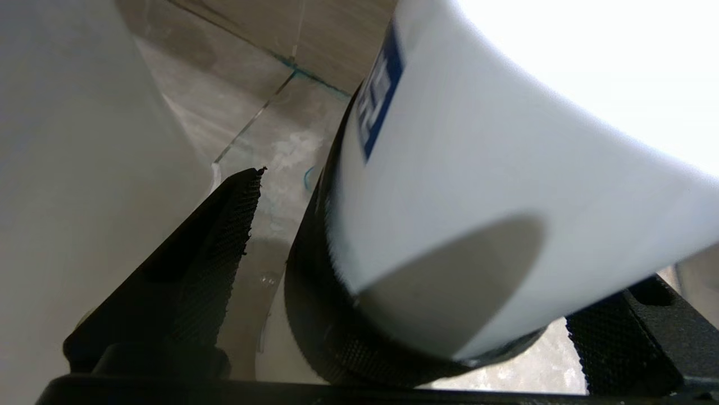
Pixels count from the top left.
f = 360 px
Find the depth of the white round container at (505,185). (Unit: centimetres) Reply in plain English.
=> The white round container at (505,185) sits 4.9 cm from the camera.
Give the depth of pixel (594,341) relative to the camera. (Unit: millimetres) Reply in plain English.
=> Along the camera's viewing axis, pixel (594,341) is 83 mm out.
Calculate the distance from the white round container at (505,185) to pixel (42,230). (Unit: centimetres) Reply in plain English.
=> The distance from the white round container at (505,185) to pixel (42,230) is 16.6 cm.
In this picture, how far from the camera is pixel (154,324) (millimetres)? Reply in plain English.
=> Pixel (154,324) sits 65 mm from the camera.
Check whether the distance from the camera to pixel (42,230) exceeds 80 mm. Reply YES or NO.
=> YES
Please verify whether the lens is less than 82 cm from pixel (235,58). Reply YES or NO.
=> YES
